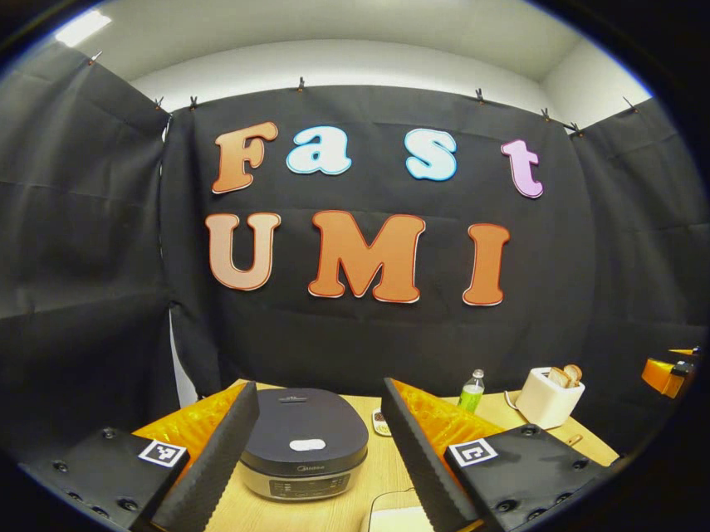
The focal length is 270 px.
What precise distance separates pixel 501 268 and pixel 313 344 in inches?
28.34

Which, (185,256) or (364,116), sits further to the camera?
(185,256)

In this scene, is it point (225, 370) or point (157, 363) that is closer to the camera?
point (157, 363)

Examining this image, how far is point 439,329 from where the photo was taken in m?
0.84

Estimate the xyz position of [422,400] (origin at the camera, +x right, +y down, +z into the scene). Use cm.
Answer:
(3.7, 7.8, 11.8)

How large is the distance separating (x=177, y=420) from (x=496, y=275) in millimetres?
937

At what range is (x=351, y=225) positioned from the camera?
843 millimetres

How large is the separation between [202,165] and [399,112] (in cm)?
81.8

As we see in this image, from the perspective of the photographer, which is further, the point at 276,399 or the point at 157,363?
the point at 157,363

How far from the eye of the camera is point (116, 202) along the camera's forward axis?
63.5 centimetres

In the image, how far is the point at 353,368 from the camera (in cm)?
85.8

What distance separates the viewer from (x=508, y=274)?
2.698 feet

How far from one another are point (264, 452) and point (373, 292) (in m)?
0.64

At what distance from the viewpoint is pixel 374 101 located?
0.84 m

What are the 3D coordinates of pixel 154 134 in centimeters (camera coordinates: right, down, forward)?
(-86.2, -69.0, 78.7)

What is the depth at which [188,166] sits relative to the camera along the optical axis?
905mm

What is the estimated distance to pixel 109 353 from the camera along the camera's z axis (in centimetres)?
55.7

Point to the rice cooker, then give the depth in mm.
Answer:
[303, 441], 302 mm
